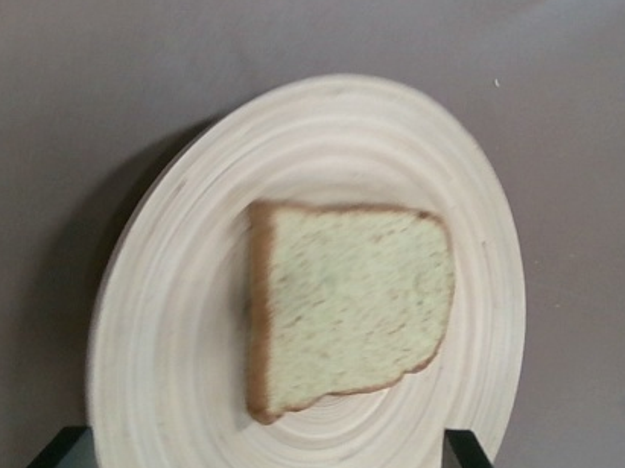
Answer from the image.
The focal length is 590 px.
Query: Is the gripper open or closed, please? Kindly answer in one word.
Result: Open
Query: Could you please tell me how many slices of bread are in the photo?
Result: One slice
Query: Compare the depth of the point at (207, 436) and the point at (478, 233); which is closer to the camera? Tell me briefly.
Result: That would be the point at (207, 436).
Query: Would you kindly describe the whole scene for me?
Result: A piece of bread with a brown crust lies on a pale round plate with a pattern of concentric rings. The plate sits on a plain grey-brown surface, with a shadow to its left. Two dark gripper tips show at the bottom of the photo, and the image is slightly blurry.
Query: Check which of the toast at (347, 306) and the point at (58, 224) is farther from the camera. Tell me briefly.
Result: My answer is the toast at (347, 306).
Query: How far is the point at (222, 262) from where the picture was taken (millimeters)? Tell me briefly.
Result: 306mm.
